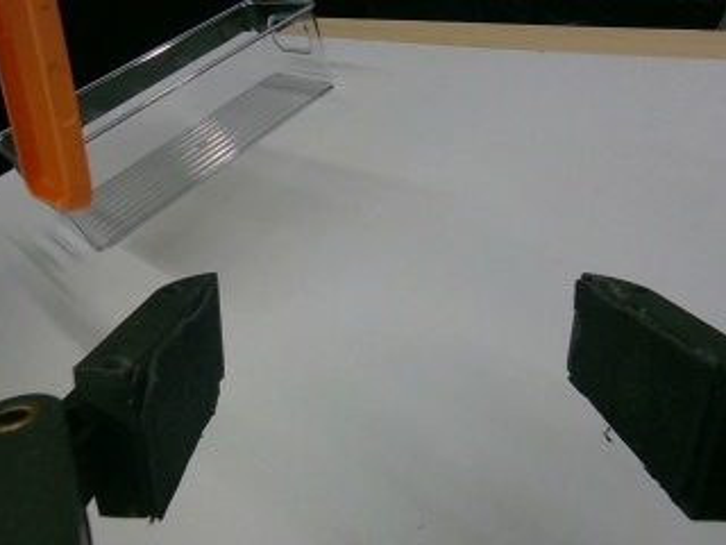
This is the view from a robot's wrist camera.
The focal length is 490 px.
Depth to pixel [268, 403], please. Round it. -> 23 cm
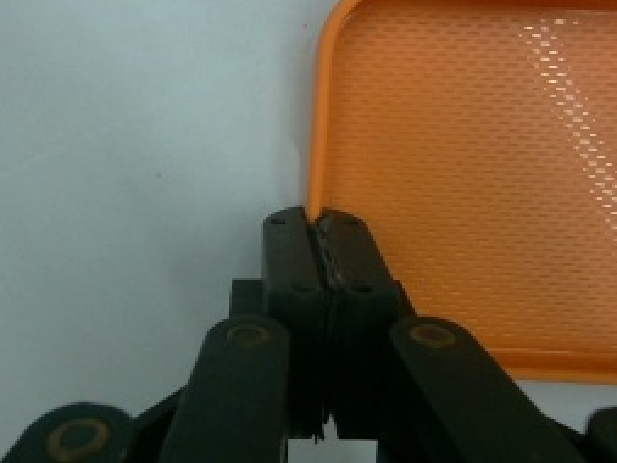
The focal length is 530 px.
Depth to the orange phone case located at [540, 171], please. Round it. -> 11 cm
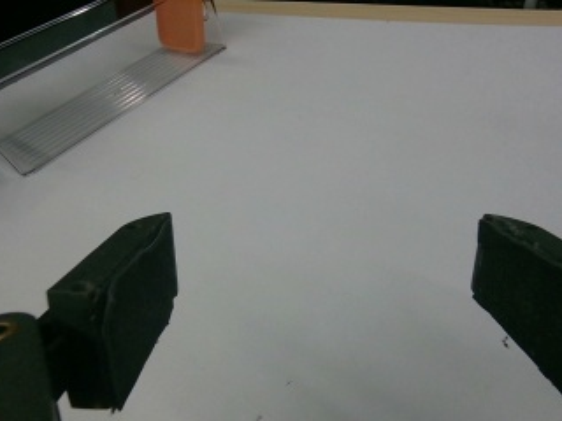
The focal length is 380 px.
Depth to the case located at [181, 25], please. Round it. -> 41 cm
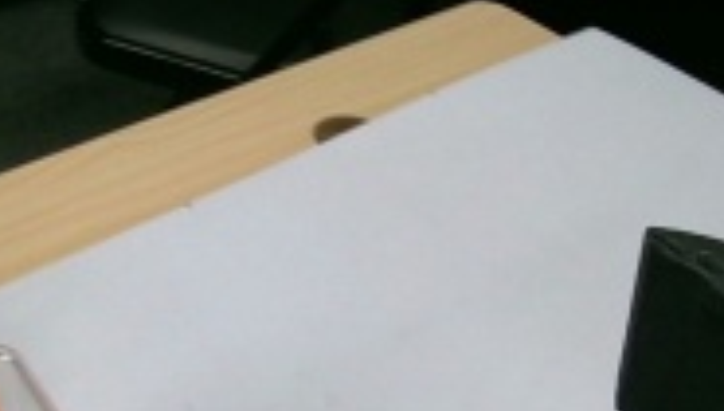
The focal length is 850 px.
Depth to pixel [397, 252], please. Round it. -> 46 cm
